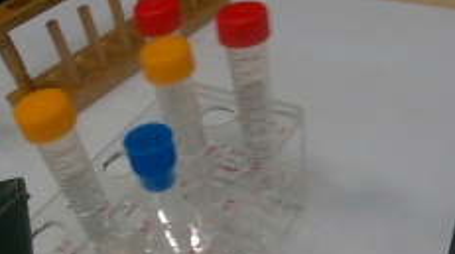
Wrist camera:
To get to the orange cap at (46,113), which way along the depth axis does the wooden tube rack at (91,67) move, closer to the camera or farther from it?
closer
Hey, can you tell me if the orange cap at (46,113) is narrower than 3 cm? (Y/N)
Y
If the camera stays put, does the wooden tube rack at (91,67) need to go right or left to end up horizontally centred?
right
